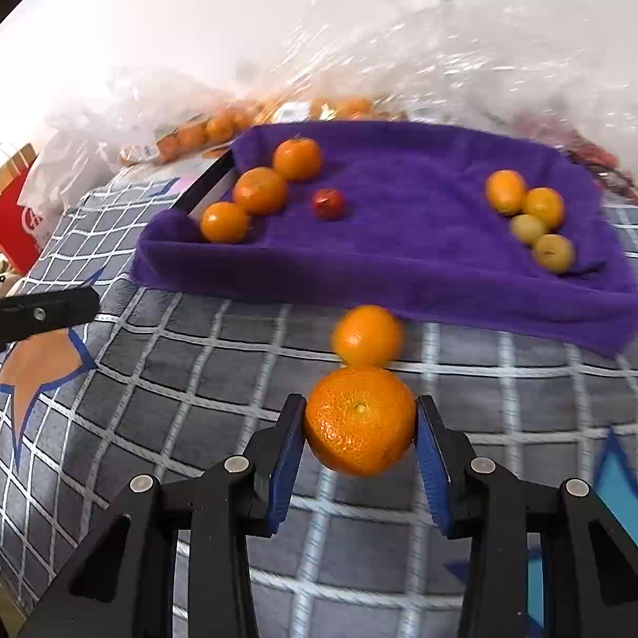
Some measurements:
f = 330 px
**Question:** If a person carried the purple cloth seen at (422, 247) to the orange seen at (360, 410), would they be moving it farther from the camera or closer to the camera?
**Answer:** closer

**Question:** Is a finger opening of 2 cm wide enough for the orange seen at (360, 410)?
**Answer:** No

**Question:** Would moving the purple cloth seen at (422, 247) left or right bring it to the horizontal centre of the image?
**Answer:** left

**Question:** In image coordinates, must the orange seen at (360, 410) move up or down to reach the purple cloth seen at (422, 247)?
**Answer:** up

